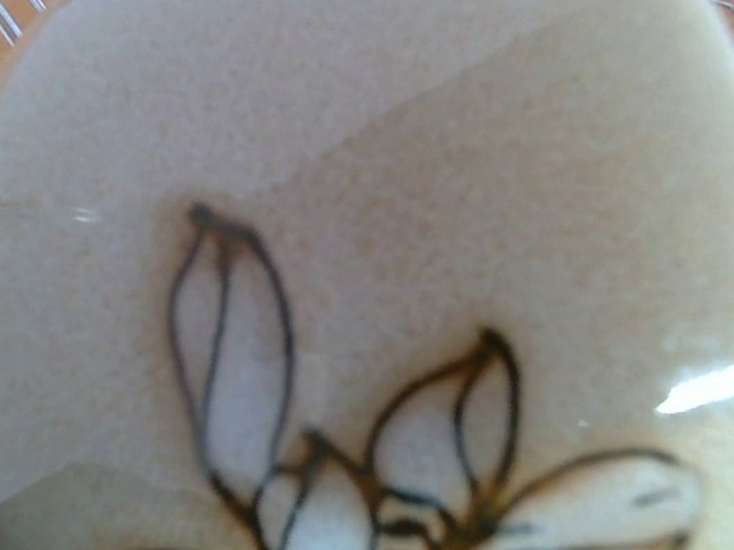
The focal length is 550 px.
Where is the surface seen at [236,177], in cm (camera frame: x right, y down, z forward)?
(-7.4, -5.5, 30.3)

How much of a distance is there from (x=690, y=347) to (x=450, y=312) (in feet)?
0.392

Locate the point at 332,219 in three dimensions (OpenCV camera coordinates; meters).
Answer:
(-0.019, -0.030, 0.293)

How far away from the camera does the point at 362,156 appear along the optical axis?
294mm

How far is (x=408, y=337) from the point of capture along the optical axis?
0.287 m

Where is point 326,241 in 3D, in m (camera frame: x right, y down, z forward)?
(-0.022, -0.018, 0.293)

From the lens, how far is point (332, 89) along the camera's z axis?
29.7cm

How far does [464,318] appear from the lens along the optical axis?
0.285 metres

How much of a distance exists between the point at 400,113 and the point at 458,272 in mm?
91

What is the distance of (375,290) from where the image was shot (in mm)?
289

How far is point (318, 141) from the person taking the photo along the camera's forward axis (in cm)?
29.8

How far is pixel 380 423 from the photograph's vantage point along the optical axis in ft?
0.927

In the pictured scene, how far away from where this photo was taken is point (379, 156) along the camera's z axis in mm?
293

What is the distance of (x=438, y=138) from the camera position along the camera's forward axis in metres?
0.290
